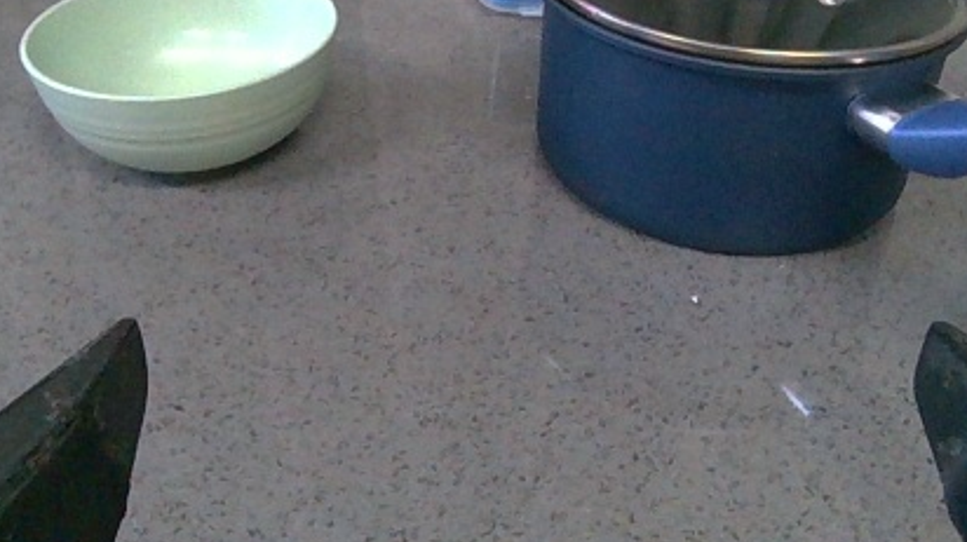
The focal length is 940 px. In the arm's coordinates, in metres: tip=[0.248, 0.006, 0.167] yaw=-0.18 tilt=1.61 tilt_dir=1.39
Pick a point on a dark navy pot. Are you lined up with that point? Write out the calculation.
Dark navy pot: pixel (742, 113)
Spot straight below the gripper: below the image
Gap right in the image ≈ 0.095 m
Gap up in the image ≈ 0.214 m
Image right, in the arm's axes = (cos(yaw), sin(yaw)) = (cos(-0.18), sin(-0.18)) = (0.984, -0.179)
Image up, in the arm's axes = (-sin(yaw), cos(yaw)) = (0.179, 0.984)
Move = gap right × image right + gap up × image up = 0.095 × (0.984, -0.179) + 0.214 × (0.179, 0.984) = (0.132, 0.194) m
Target = tip + move = (0.248, 0.006) + (0.132, 0.194) = (0.380, 0.200) m
Distance to move = √(0.132² + 0.194²) = 0.235 m
Lined up (within 0.02 m)? 0.235 ≥ 0.02, so no
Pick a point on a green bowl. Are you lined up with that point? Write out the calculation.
Green bowl: pixel (181, 59)
Spot straight below the gripper: below the image
Gap right in the image ≈ -0.143 m
Gap up in the image ≈ 0.356 m
Image right, in the arm's axes = (cos(yaw), sin(yaw)) = (cos(-0.18), sin(-0.18)) = (0.984, -0.179)
Image up, in the arm's axes = (-sin(yaw), cos(yaw)) = (0.179, 0.984)
Move = gap right × image right + gap up × image up = -0.143 × (0.984, -0.179) + 0.356 × (0.179, 0.984) = (-0.077, 0.376) m
Target = tip + move = (0.248, 0.006) + (-0.077, 0.376) = (0.171, 0.382) m
Distance to move = √((-0.077)² + 0.376²) = 0.384 m
Lined up (within 0.02 m)? 0.384 ≥ 0.02, so no
